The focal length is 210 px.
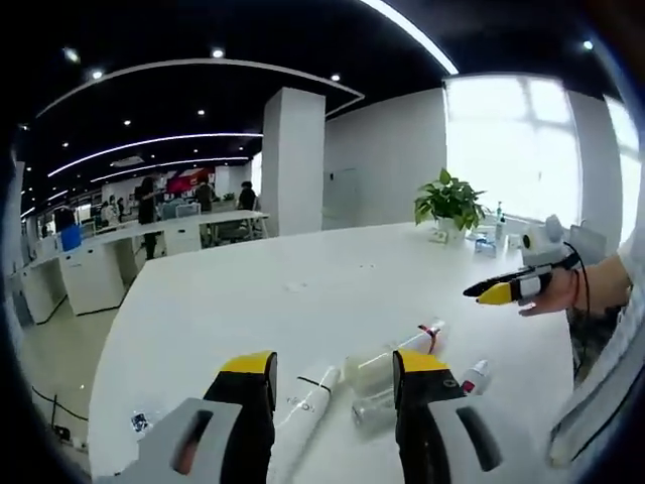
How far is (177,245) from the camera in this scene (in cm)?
171.2

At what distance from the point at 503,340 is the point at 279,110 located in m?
3.040

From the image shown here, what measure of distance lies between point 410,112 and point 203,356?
3.077 m

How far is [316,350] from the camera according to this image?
29.1 cm

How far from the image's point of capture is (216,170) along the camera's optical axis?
486.7cm

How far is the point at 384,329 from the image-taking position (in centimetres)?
34.0

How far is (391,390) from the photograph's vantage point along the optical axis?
194 millimetres

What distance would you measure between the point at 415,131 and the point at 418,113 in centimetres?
26.9

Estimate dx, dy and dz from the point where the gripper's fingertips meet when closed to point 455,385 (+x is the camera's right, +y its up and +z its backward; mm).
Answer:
(52, -2, 61)

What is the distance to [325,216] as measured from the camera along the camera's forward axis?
388.6 centimetres

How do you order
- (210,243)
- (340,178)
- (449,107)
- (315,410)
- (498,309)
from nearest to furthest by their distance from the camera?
(315,410) → (498,309) → (449,107) → (210,243) → (340,178)

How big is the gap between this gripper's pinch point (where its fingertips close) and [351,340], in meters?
0.209

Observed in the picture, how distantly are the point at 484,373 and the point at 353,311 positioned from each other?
0.264 m

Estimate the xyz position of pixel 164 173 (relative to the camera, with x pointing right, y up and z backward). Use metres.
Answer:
(-4.557, 2.219, -4.171)

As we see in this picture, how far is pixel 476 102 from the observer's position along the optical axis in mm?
1492

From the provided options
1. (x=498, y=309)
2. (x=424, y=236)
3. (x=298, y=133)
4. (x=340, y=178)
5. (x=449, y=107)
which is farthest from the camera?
(x=340, y=178)

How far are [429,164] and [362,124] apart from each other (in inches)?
54.77

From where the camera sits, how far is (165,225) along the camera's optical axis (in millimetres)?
1815

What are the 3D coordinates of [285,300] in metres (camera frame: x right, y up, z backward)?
(-0.097, -0.096, -0.435)

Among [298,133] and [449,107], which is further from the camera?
[298,133]

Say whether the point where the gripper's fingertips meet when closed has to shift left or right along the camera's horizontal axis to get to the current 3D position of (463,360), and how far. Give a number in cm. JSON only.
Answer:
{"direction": "right", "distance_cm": 19.6}

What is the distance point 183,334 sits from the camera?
0.948 feet

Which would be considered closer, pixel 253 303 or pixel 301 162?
pixel 253 303

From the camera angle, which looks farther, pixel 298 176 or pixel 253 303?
pixel 298 176

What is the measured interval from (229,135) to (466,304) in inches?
197.89

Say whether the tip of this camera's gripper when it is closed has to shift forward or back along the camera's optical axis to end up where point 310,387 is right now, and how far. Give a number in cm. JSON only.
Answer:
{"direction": "forward", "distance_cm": 6.8}

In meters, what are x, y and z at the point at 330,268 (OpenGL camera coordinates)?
(-0.005, -0.040, -0.625)
